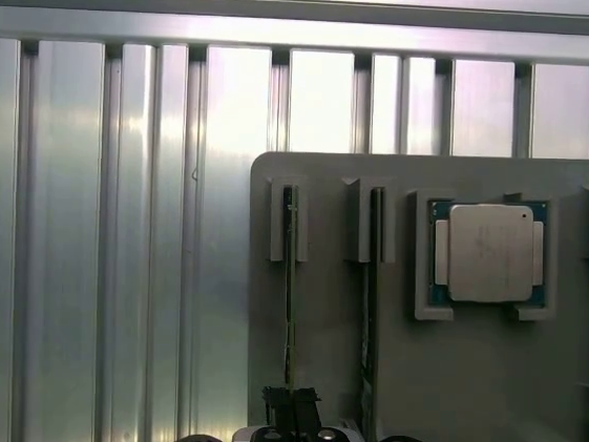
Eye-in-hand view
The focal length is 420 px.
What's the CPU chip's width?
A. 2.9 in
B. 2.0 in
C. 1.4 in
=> B
